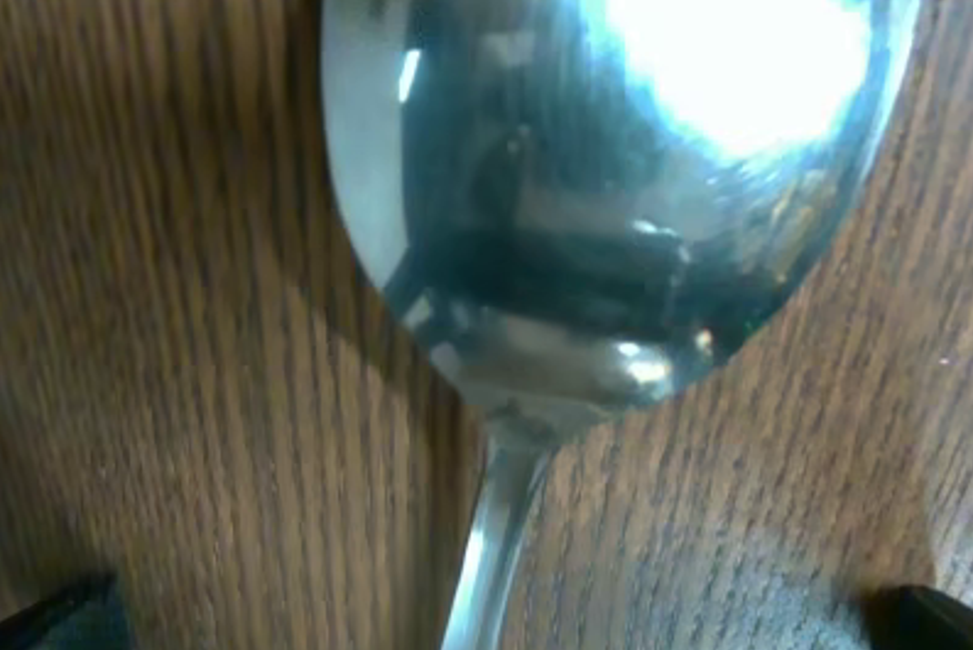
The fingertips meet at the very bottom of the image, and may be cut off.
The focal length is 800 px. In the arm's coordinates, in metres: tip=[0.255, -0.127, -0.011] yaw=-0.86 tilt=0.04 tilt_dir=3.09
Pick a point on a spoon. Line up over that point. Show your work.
Spoon: at (613, 57)
Where the gripper would land: (498, 621)
Offset right in the image ≈ 0.009 m
Offset up in the image ≈ 0.065 m
Image right, in the arm's axes = (cos(yaw), sin(yaw)) = (cos(-0.86), sin(-0.86)) = (0.652, -0.758)
Image up, in the arm's axes = (-sin(yaw), cos(yaw)) = (0.758, 0.652)
Move = offset right × image right + offset up × image up = 0.009 × (0.652, -0.758) + 0.065 × (0.758, 0.652) = (0.055, 0.036) m
Goal = tip + move = (0.255, -0.127) + (0.055, 0.036) = (0.310, -0.091) m
Distance to move = √(0.055² + 0.036²) = 0.066 m
Lined up already (within 0.02 m)? 0.066 ≥ 0.02, so no
